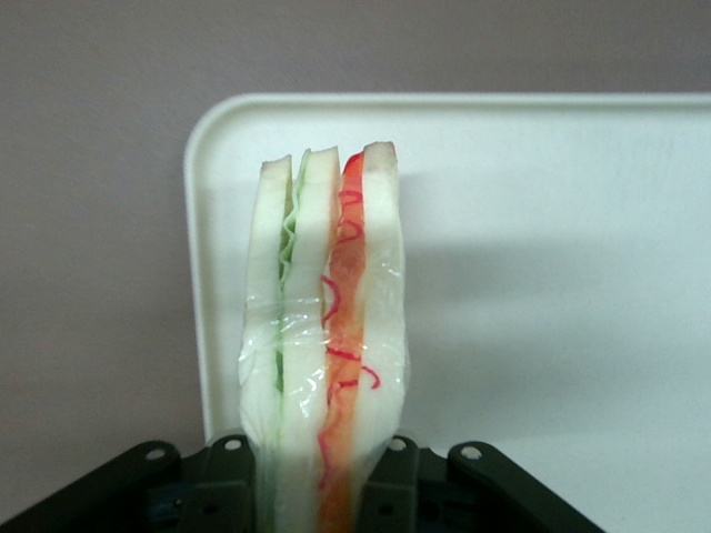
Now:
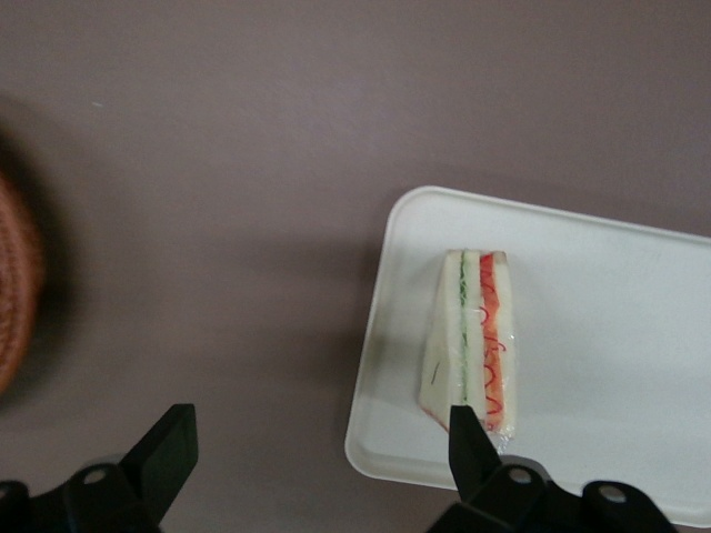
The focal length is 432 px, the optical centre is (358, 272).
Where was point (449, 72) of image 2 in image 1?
out of view
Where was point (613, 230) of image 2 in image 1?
[583, 115]
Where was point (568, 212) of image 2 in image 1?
[497, 98]
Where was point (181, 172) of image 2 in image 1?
out of view
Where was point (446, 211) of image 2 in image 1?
[284, 137]
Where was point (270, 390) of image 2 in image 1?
hidden
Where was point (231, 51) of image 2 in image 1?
out of view
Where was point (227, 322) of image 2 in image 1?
out of view
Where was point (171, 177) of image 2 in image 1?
out of view
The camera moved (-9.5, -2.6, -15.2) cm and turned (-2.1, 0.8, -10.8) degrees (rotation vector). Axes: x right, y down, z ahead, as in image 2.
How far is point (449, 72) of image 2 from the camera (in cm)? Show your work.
In image 1: out of view, so can't triangulate
Depth ~ 32.9 cm
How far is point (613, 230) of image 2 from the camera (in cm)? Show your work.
In image 1: (583, 115)
Lens distortion: small
Without the rotation = (583, 115) rotated by (2.1, -0.8, 10.8) degrees = (605, 143)
Shift in y = 143 - 230 = -87 px
Pixels from centre = 143 - 272 = -129 px
Depth = (focal length * move down - pixels from centre * move ahead) / shift = (432 * (-2.6) - (-129) * (-15.2)) / (-87) = (-1123.2 - 1960.8) / (-87) = -3084 / (-87) = 35.4 cm
